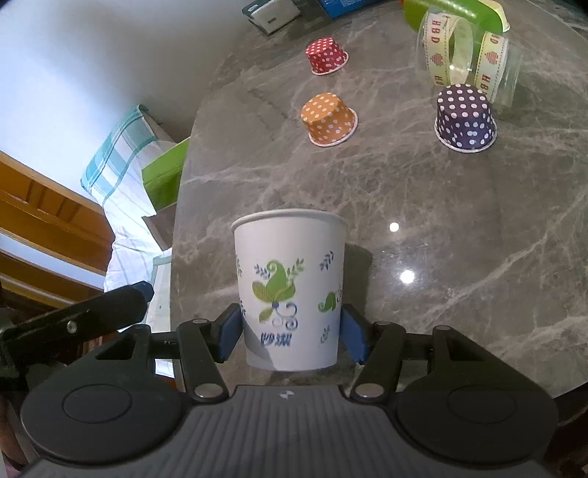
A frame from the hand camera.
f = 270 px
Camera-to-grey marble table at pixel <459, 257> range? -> 0.140 m.
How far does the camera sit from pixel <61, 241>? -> 1.488 m.
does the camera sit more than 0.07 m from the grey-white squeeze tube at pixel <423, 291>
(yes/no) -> Not in frame.
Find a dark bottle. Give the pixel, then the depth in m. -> No dark bottle in view.
